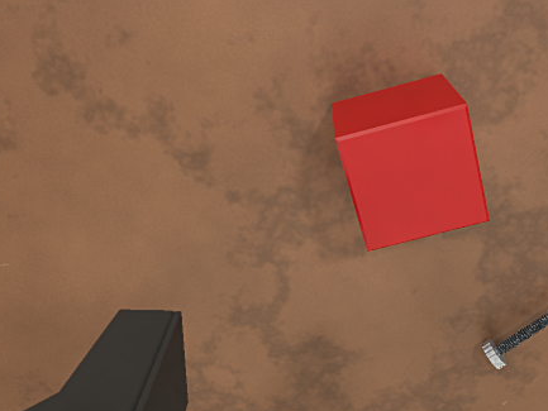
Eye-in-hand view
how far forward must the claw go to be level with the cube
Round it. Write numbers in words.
nine centimetres
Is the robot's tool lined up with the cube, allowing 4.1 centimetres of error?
yes
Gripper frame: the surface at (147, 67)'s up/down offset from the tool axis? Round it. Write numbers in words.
up by two centimetres
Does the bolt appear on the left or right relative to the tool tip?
right
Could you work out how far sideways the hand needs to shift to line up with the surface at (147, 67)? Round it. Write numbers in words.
left by seven centimetres
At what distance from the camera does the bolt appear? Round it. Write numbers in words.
twenty-five centimetres
